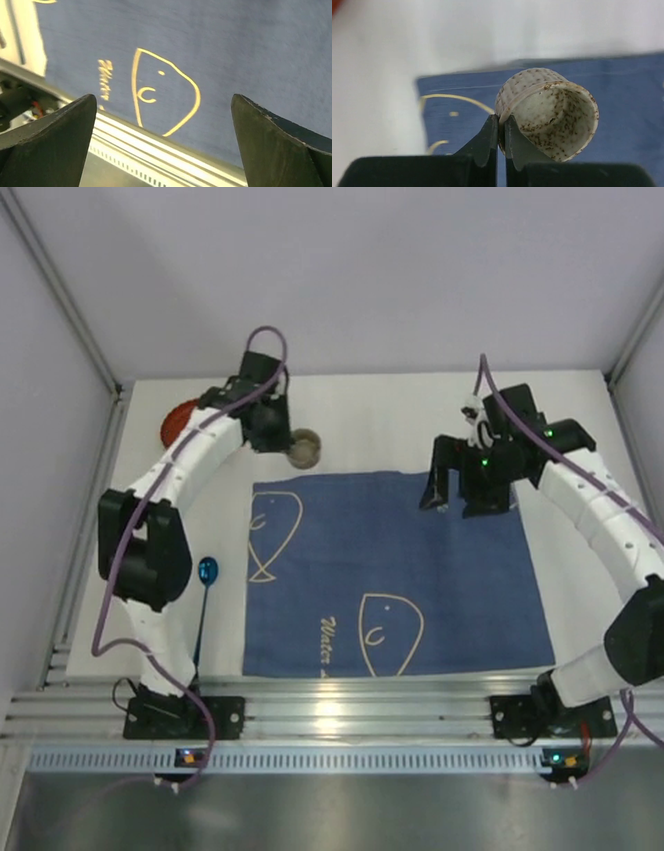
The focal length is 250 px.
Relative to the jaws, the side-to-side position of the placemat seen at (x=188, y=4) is 28 mm to the right.
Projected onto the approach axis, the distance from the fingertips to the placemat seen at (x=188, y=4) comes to 167 mm.
